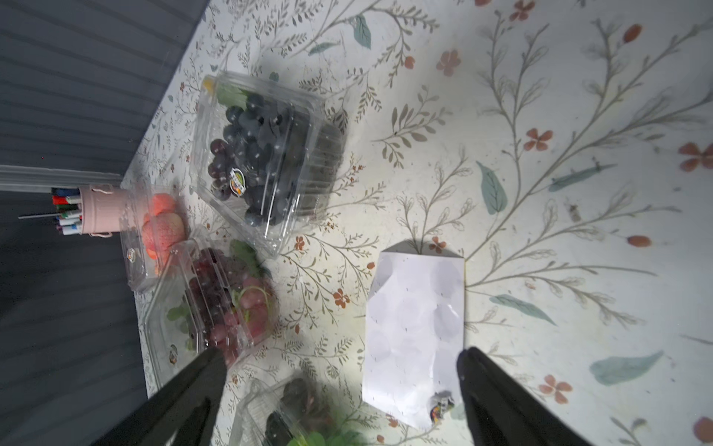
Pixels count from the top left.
Lining the jaws up with the label near column 236, row 175 requires a translation of 100 millimeters left and 20 millimeters up.
Along the tool axis, the label near column 236, row 175 sits beyond the tool tip by 153 millimeters.
